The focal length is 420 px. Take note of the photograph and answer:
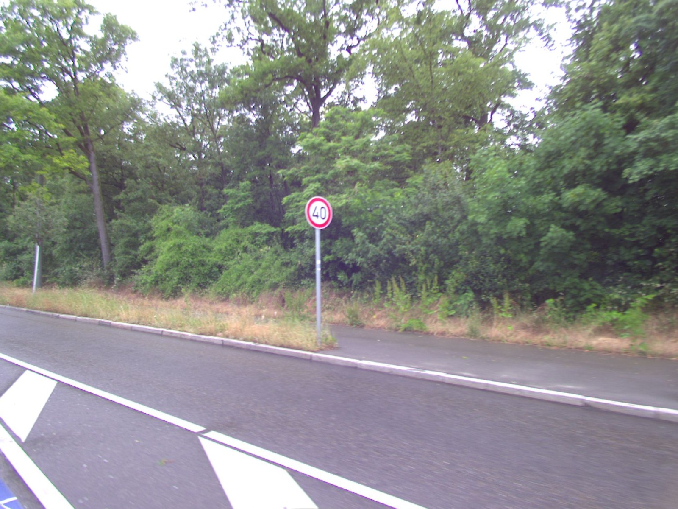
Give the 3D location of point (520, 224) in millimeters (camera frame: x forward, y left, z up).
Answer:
(10452, -4314, 695)

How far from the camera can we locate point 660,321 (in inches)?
385

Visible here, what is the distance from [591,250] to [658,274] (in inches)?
55.5

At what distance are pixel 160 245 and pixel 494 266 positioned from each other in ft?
52.9

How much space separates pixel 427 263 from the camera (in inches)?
500

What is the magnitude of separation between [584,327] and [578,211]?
2.64 meters

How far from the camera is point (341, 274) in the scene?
13.7 meters

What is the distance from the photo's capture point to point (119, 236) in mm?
25547

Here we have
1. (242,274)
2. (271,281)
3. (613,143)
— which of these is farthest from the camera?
(242,274)

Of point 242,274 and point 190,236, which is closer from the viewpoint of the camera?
point 242,274

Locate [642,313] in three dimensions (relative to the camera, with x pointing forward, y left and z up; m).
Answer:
(9.85, -6.67, -1.26)

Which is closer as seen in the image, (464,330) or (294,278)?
(464,330)

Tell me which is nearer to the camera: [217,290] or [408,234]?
[408,234]

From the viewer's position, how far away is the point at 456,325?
10829 mm

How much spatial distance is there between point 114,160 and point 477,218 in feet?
109

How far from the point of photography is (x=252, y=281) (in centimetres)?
1656

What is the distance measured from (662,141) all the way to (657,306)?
3770 mm

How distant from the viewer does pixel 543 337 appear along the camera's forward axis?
32.2ft

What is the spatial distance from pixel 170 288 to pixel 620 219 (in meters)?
16.7

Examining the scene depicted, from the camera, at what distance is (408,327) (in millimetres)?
10750

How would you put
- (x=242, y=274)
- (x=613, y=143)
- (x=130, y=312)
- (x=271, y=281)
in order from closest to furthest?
1. (x=613, y=143)
2. (x=130, y=312)
3. (x=271, y=281)
4. (x=242, y=274)

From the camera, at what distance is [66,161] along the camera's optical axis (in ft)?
75.2

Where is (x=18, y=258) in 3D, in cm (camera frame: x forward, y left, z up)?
(3531, 2818, -30)
